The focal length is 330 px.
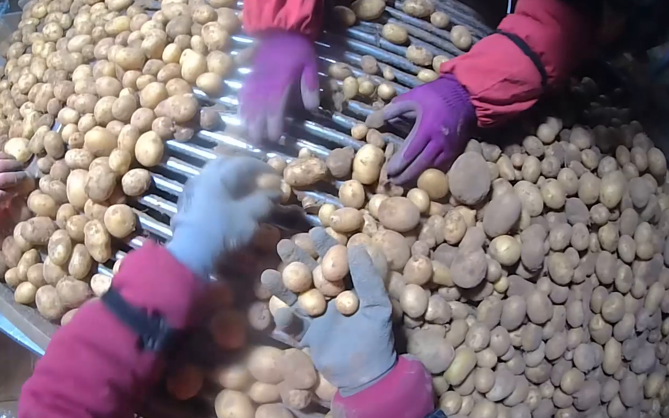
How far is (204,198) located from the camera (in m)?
0.293

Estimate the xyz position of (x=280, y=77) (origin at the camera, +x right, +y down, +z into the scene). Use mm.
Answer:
(-60, -165, 389)

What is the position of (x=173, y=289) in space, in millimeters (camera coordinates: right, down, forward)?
(-133, 66, 247)

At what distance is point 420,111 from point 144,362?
41.8 centimetres

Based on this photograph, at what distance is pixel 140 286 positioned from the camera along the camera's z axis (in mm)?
240

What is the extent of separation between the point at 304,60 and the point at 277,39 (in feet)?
0.147

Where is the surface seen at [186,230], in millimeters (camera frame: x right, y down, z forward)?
(-137, 19, 288)

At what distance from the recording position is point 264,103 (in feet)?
1.309

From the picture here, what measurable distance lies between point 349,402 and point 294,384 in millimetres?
97

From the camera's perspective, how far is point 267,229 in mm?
393

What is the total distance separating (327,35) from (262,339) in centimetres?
46.8

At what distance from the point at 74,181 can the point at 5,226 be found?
197 mm

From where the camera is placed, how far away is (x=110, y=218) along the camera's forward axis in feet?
1.171

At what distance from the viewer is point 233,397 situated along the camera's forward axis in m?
0.338

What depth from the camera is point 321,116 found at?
465mm

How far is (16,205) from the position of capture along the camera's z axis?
33.4 cm

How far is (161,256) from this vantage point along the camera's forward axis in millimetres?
254

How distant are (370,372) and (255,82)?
1.195 ft
